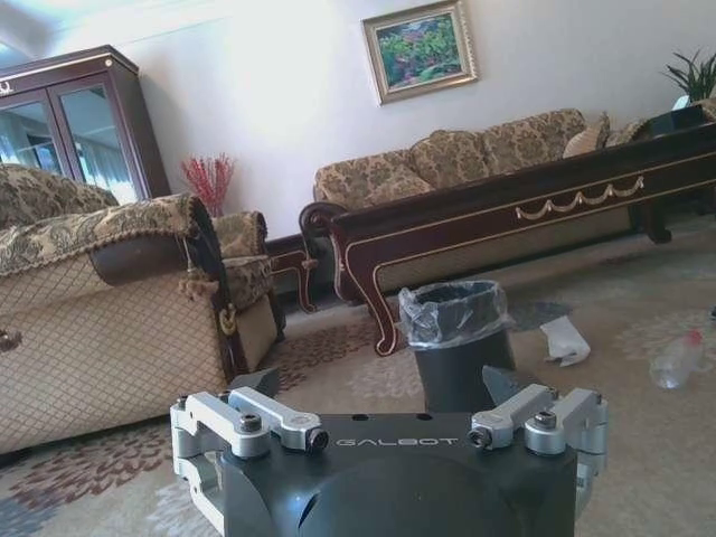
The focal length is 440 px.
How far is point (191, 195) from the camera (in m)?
1.169
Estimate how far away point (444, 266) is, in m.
2.635
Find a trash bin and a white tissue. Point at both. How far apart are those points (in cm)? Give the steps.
Trash bin: pixel (453, 321), depth ≈ 88.3 cm
White tissue: pixel (567, 346), depth ≈ 108.0 cm
Difference across the image ≈ 33.5 cm
Depth difference = 108.0 - 88.3 = 19.7 cm
Straight-line distance = √(difference across the image² + depth difference²) = √(33.5² + 19.7²) = 38.9 cm
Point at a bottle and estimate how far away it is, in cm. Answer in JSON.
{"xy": [669, 369], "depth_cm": 81.9}
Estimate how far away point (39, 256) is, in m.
1.111
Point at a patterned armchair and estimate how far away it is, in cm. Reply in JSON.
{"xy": [125, 316], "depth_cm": 126.5}
